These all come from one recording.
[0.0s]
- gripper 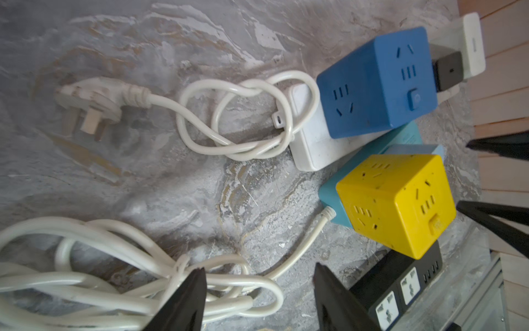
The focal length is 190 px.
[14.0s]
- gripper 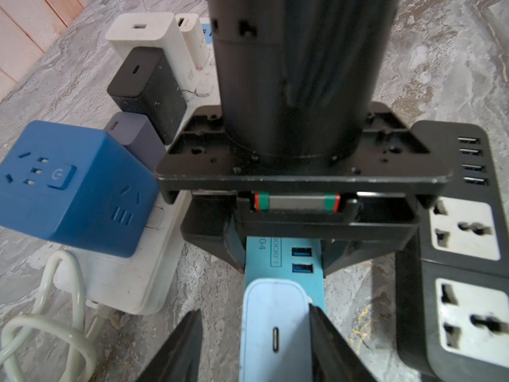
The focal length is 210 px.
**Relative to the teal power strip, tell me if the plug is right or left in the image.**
Left.

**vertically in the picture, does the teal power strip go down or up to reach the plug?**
Up.

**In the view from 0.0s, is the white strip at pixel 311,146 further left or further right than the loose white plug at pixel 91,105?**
Right.

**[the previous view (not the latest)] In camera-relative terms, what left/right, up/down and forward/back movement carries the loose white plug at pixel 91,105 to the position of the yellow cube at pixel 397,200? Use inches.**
8 inches right, 2 inches down, 1 inch forward.

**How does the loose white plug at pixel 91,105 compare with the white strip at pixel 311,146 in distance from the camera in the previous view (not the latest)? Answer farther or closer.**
Closer.

